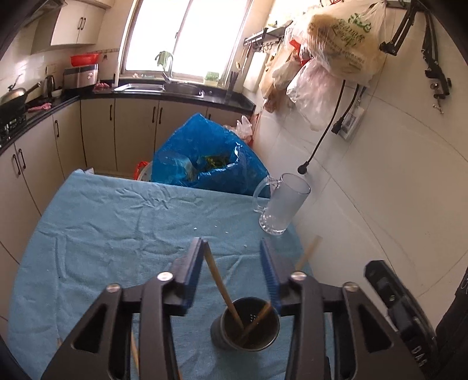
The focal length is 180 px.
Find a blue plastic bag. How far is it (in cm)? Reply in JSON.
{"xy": [202, 155], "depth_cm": 74.5}
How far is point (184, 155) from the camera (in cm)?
69.2
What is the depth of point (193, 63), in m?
1.430
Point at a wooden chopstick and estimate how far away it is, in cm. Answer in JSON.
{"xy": [234, 313], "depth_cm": 19.8}
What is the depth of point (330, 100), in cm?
47.5
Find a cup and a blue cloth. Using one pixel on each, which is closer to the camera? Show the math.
Cup: pixel (290, 190), depth ≈ 38.8 cm
Blue cloth: pixel (103, 231), depth ≈ 31.5 cm
Depths: 31.5 < 38.8
Answer: blue cloth
